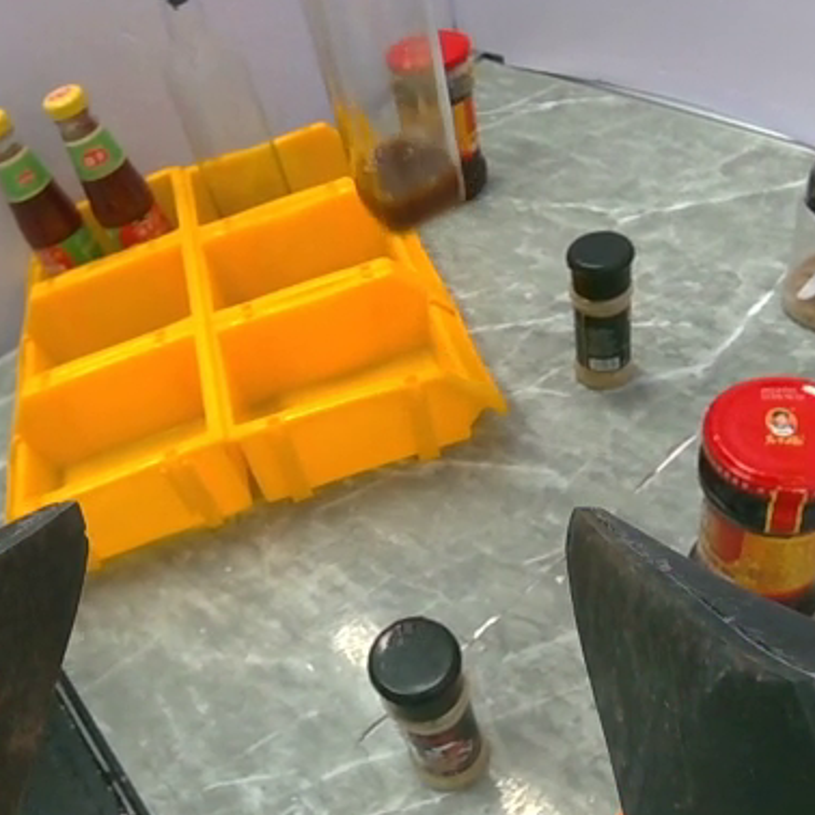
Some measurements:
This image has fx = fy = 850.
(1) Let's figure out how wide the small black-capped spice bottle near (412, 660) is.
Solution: 3.5 centimetres.
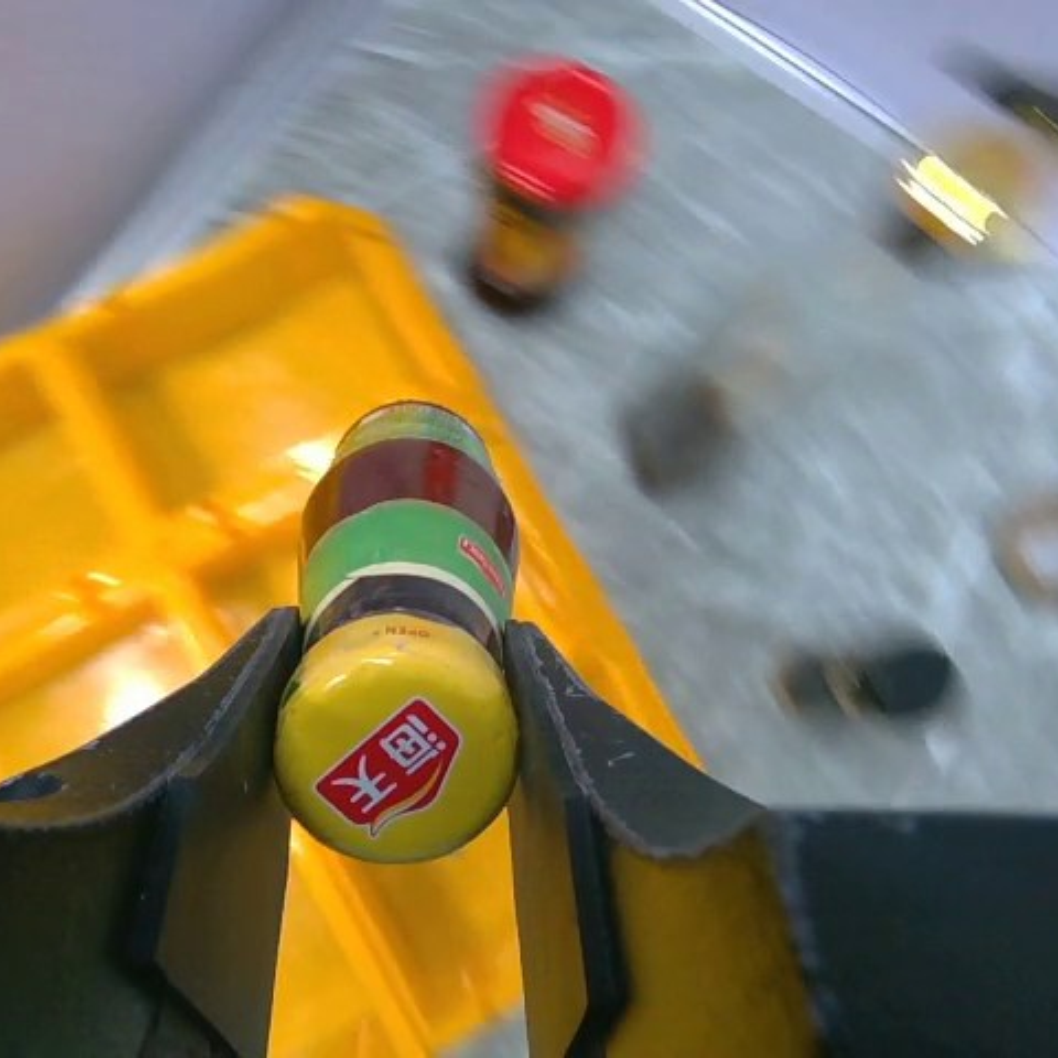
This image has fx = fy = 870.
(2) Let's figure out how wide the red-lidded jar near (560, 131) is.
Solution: 5.8 centimetres.
